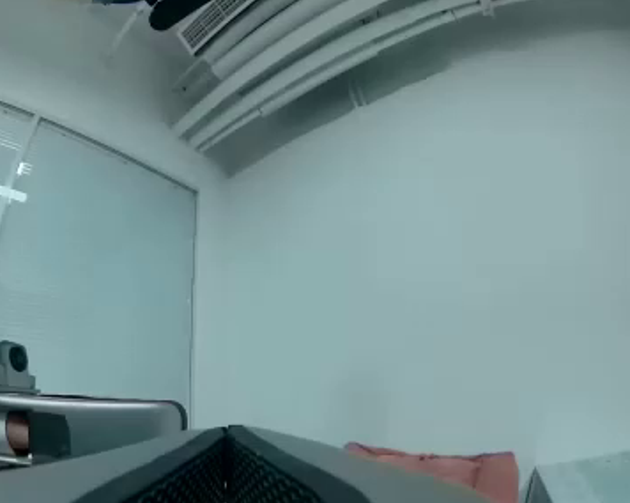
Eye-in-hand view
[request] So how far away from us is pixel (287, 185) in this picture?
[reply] 183.7 cm
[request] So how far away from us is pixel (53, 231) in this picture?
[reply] 84.8 cm
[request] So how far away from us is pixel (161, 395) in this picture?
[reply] 113.8 cm
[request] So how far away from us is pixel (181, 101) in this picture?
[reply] 187.6 cm
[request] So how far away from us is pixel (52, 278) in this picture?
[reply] 79.5 cm
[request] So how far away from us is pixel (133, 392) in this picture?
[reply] 100.0 cm
